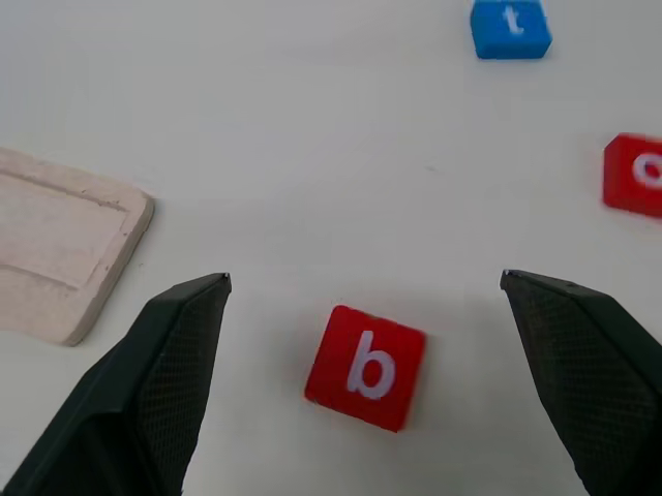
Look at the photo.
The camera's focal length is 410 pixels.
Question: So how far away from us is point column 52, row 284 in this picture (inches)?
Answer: Approx. 5.4 in.

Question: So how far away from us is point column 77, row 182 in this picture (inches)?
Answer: Approx. 5.9 in.

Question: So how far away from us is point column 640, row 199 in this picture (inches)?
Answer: Approx. 5.4 in.

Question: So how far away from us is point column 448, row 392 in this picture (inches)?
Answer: Approx. 4.7 in.

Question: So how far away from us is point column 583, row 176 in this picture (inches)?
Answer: Approx. 6.0 in.

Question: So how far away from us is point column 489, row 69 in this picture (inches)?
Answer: Approx. 6.8 in.

